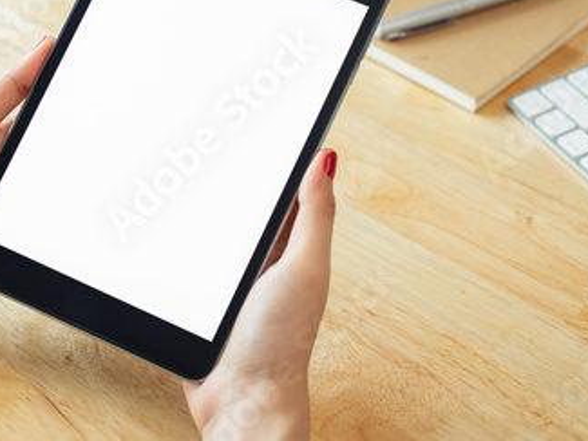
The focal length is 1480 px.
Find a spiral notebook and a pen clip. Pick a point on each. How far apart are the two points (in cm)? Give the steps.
Spiral notebook: at (493, 29), depth ~ 83.5 cm
Pen clip: at (417, 29), depth ~ 83.2 cm
Offset in the image plane ~ 4.3 cm
Depth offset = 83.5 - 83.2 = 0.3 cm
Straight-line distance = sqrt(offset in the image plane**2 + depth offset**2) = sqrt(4.3**2 + 0.3**2) = 4.3 cm
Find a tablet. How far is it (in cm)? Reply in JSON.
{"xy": [170, 127], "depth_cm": 70.1}
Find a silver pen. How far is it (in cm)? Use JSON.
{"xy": [471, 4], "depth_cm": 83.9}
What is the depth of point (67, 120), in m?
0.70
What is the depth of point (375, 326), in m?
0.72
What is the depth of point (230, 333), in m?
0.67
